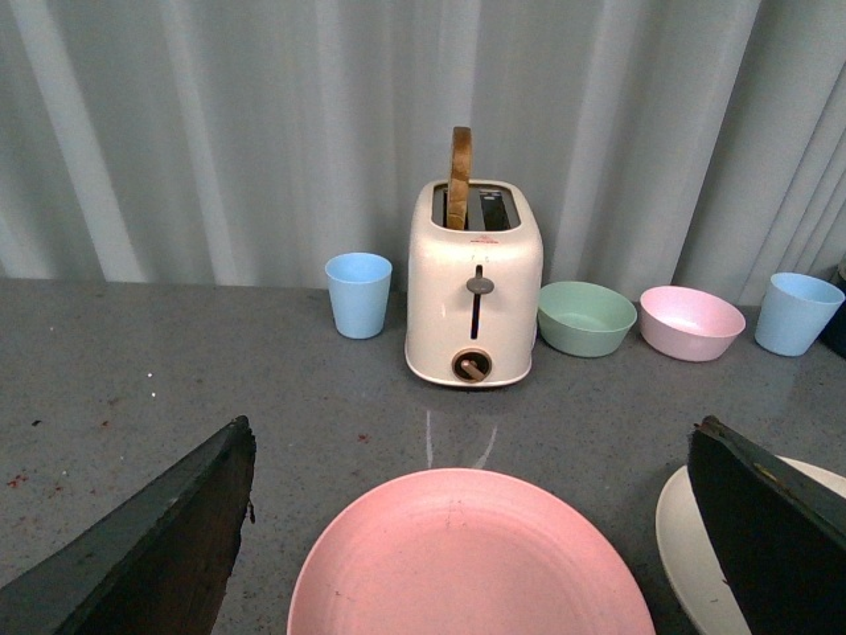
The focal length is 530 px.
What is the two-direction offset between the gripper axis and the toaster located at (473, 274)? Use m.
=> Right by 0.038 meters, down by 0.130 meters.
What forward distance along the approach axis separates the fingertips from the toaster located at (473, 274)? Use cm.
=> 36.0 centimeters.
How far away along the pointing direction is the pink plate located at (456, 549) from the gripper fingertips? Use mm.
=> 184 millimeters.
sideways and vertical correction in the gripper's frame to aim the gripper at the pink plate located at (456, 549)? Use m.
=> Right by 0.017 meters, down by 0.278 meters.
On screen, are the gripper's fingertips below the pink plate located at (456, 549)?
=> No.
